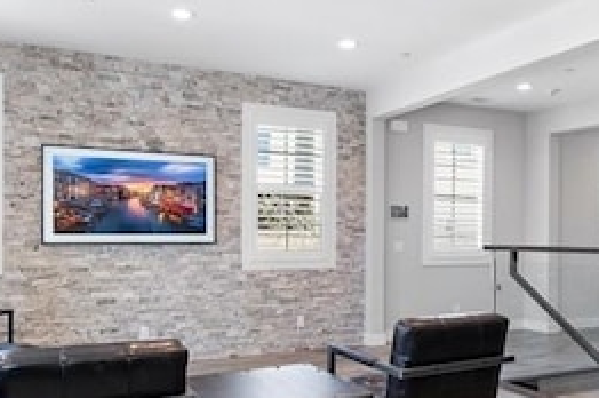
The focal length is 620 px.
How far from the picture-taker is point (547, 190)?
749 cm

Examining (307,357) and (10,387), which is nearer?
(10,387)

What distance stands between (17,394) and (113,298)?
3.90 m

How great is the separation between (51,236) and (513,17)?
13.9 ft

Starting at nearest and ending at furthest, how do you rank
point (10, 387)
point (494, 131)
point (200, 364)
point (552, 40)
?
point (10, 387) → point (552, 40) → point (200, 364) → point (494, 131)

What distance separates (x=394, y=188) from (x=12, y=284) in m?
3.93

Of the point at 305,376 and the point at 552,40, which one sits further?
the point at 552,40

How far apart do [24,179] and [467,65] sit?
155 inches

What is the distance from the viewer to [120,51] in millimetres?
5773

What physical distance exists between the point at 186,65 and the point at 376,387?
159 inches

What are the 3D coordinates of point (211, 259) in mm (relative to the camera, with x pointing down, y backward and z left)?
(615, -6246, 847)

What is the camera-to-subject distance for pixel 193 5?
451cm

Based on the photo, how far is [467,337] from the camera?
9.18 feet

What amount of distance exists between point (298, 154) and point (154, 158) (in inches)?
58.5

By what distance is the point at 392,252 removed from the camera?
7017mm

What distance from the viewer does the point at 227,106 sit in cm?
634

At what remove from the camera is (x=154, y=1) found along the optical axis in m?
4.46

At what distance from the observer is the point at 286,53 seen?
564 cm

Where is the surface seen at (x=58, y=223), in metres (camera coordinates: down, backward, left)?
(0.23, -5.70, 2.10)

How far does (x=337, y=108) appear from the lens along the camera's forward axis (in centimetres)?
681

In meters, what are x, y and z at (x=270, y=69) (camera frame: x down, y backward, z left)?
(-1.25, -6.22, 0.25)

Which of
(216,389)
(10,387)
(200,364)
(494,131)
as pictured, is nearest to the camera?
(10,387)

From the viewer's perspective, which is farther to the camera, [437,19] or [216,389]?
[437,19]
